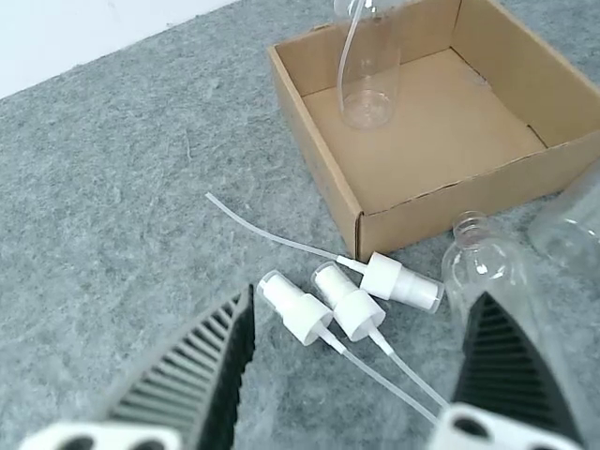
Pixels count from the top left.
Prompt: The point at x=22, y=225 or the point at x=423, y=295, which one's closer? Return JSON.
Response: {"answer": "point at x=423, y=295"}

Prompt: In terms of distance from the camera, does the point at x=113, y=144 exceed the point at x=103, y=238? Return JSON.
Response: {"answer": true}

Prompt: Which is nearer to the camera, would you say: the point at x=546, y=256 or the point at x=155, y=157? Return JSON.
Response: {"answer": "point at x=546, y=256"}

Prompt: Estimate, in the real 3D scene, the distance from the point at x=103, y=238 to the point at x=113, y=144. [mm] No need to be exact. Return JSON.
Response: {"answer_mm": 98}

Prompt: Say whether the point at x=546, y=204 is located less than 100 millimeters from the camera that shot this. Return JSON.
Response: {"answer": false}

